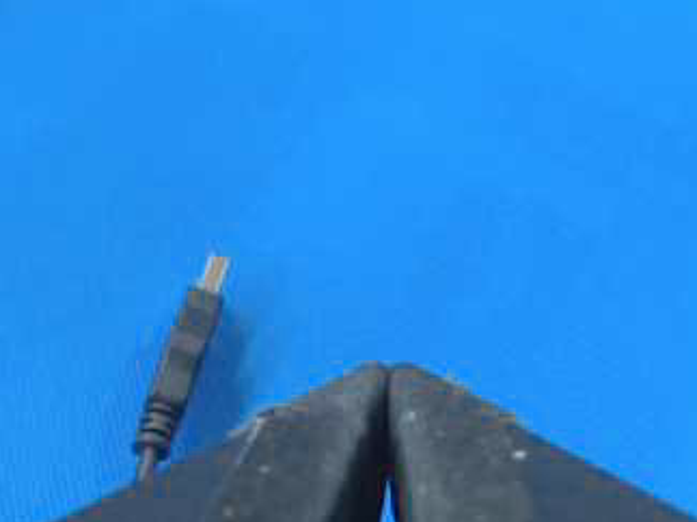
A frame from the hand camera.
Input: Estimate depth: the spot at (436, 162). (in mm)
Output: About 325 mm
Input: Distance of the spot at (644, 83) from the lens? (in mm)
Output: About 344 mm
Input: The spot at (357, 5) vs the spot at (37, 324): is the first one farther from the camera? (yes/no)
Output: Yes
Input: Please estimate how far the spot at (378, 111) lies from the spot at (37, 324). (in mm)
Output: About 97 mm
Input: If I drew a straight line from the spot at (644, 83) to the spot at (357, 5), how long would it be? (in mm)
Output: About 73 mm
